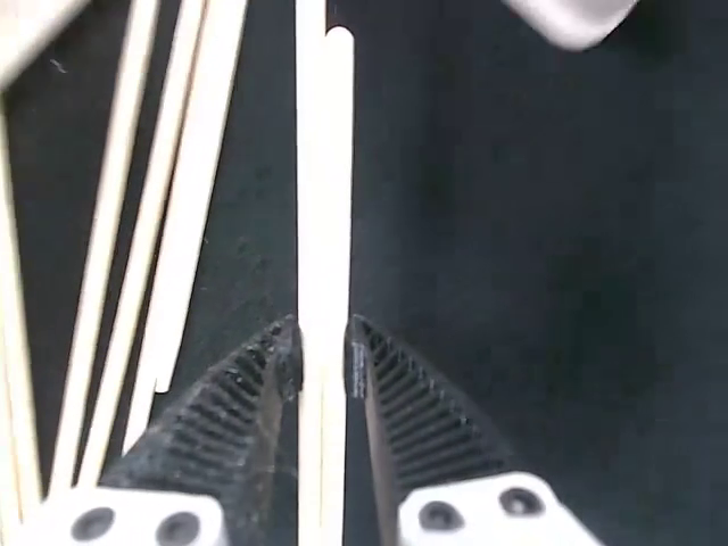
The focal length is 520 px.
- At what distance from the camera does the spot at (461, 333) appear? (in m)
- ~0.189 m
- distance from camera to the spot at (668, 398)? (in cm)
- ~20.2 cm
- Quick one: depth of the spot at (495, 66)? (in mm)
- ~187 mm
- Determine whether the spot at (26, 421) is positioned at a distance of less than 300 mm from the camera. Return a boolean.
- True
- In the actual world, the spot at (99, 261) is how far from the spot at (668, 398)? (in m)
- ~0.214 m
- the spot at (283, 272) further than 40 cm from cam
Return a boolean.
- False
